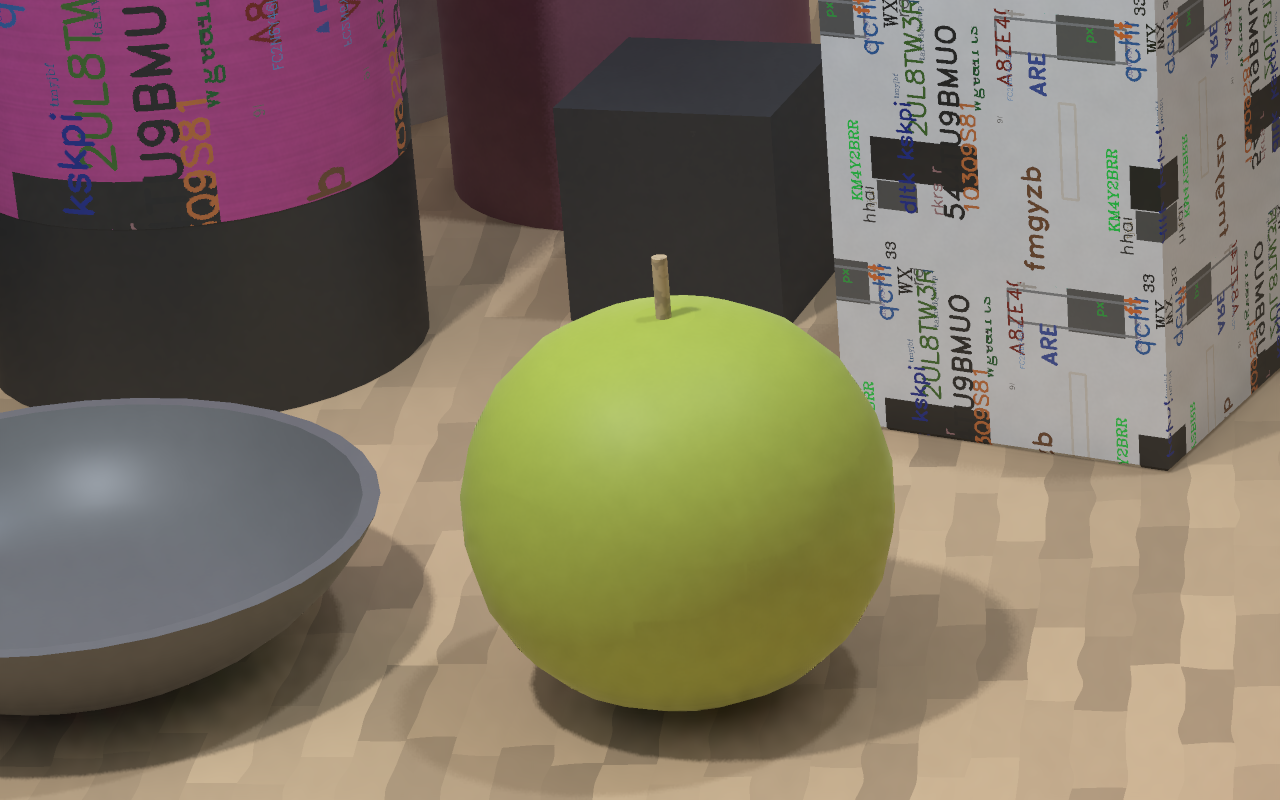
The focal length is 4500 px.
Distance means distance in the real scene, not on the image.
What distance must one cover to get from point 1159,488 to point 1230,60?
78mm

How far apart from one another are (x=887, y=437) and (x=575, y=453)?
0.468 ft

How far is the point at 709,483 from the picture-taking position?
0.692 metres

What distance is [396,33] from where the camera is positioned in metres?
0.869

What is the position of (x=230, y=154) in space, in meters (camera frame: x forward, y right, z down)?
(0.840, -0.076, -0.046)

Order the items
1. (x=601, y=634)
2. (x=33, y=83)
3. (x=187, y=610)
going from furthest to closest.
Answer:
(x=33, y=83) > (x=187, y=610) > (x=601, y=634)

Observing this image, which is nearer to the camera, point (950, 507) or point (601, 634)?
point (601, 634)

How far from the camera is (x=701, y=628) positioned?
0.697m

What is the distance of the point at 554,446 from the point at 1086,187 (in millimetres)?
137

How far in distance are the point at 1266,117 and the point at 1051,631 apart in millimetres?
125

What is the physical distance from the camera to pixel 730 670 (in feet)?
2.311

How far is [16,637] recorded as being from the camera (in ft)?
2.509

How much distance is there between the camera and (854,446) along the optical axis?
0.707 metres

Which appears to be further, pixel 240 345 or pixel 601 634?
pixel 240 345

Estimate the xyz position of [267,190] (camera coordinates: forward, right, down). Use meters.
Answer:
(0.845, -0.070, -0.039)

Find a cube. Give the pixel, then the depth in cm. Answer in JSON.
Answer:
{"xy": [697, 174], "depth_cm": 87.3}

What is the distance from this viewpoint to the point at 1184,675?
0.727 meters

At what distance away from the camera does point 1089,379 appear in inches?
31.66
